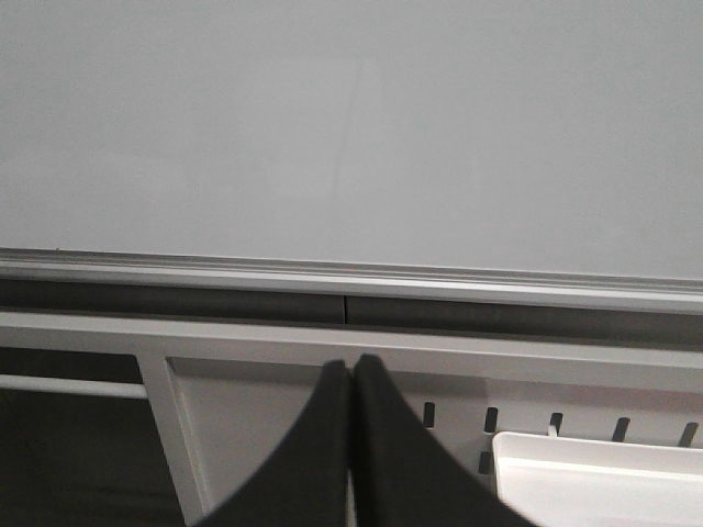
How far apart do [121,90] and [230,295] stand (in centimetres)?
12.5

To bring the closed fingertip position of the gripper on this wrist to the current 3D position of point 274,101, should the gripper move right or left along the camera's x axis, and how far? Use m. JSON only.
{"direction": "left", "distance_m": 0.040}

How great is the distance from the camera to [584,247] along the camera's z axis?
274mm

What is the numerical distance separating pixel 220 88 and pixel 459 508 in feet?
0.767

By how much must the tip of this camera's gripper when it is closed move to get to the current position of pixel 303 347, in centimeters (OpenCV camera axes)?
(-3.2, 2.6, 20.8)

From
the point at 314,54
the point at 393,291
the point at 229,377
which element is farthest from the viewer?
the point at 229,377

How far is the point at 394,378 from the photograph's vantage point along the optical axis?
342mm

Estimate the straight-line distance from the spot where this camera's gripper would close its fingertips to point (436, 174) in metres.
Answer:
0.167

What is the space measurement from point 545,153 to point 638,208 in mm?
54

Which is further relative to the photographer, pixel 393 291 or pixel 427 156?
pixel 393 291

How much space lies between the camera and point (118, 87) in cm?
26.2

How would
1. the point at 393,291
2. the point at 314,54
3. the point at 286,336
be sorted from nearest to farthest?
the point at 314,54
the point at 393,291
the point at 286,336

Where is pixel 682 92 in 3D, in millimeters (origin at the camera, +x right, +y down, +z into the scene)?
(140, -68, 233)

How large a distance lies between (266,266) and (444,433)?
16.9 cm

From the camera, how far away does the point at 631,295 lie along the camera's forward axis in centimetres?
28.1

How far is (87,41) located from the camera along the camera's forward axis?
253 mm

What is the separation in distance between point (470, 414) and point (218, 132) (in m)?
0.234

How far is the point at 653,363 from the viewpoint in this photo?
0.303 metres

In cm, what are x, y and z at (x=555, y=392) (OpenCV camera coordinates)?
(12.3, 8.7, 33.4)

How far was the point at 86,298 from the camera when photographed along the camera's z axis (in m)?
0.338

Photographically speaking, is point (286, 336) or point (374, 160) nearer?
point (374, 160)

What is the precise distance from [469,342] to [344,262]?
0.090m

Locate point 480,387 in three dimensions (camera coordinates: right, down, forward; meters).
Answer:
(0.078, 0.085, 0.339)

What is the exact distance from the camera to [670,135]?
242 millimetres

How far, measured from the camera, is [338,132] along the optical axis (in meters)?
0.259

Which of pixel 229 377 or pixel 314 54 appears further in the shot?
pixel 229 377

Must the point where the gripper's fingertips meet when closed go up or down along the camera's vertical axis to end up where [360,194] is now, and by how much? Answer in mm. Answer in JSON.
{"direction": "up", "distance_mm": 61}
